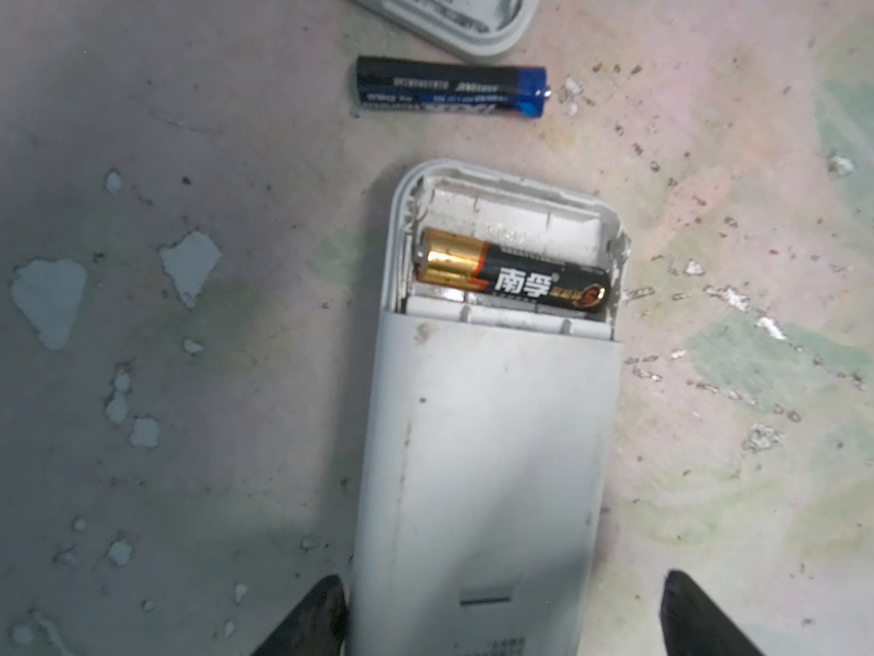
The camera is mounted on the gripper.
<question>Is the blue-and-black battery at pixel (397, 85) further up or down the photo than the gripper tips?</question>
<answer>up</answer>
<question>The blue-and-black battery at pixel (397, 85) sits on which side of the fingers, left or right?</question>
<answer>left</answer>
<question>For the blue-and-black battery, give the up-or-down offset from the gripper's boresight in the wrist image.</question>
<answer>up by 9.1 centimeters</answer>
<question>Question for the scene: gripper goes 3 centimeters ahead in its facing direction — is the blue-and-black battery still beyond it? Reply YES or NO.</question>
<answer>YES</answer>
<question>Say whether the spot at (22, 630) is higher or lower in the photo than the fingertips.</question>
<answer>lower</answer>
